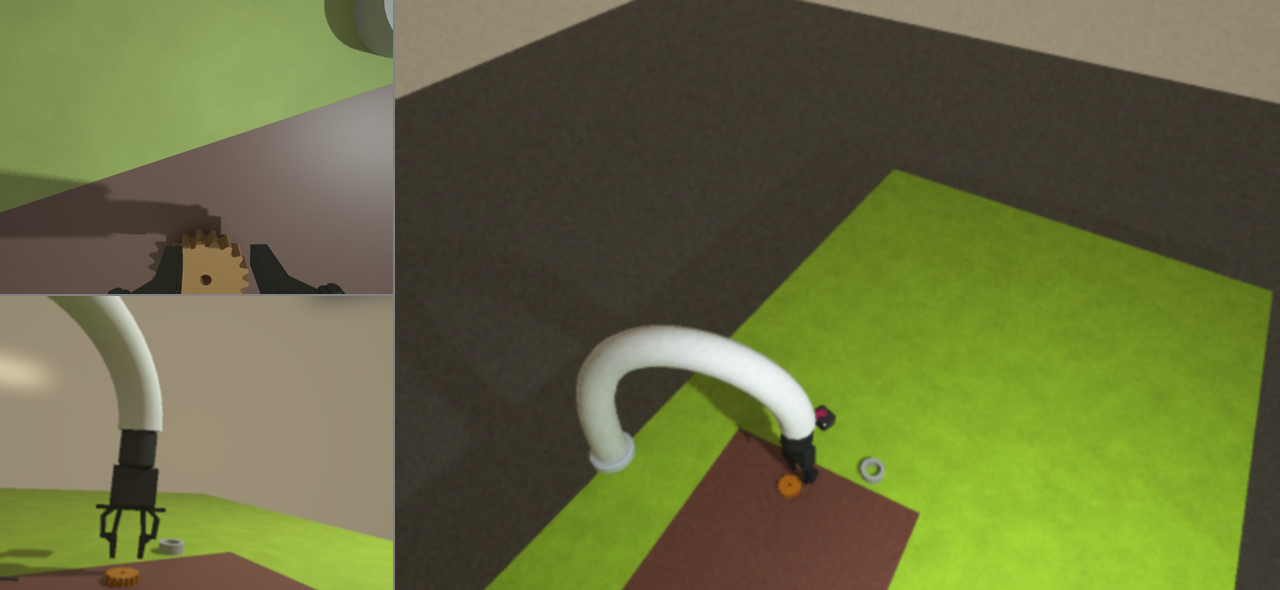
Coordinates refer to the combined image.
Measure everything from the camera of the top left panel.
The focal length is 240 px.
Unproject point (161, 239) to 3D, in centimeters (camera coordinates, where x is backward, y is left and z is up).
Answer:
(-14.0, 2.0, -5.4)

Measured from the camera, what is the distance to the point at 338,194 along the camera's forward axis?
0.439 ft

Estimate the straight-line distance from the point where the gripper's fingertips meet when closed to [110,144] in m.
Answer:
0.079

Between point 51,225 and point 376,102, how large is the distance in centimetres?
19.1

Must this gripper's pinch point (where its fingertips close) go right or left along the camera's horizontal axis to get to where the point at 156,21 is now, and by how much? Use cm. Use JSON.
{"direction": "left", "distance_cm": 2.9}

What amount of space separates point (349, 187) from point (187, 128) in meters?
0.095

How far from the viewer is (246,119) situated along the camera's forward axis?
12.6 centimetres

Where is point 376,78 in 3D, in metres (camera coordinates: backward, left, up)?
(-0.122, -0.092, 0.035)

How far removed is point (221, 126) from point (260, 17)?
5.6cm

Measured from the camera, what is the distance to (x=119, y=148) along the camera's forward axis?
0.425ft

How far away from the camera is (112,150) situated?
0.130 metres

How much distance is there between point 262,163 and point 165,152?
5.3cm

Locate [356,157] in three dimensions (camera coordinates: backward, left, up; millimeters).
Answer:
(-130, -87, -6)

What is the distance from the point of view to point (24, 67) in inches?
4.78

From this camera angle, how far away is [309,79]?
12.2cm

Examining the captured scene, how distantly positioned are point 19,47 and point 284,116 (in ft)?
0.457

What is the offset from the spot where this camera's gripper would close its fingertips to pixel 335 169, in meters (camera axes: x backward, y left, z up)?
(-0.016, -0.067, 0.039)

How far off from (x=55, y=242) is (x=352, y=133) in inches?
7.01

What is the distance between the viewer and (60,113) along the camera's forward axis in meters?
0.126

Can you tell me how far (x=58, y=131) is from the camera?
128 millimetres

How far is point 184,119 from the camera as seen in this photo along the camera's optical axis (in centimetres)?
12.6
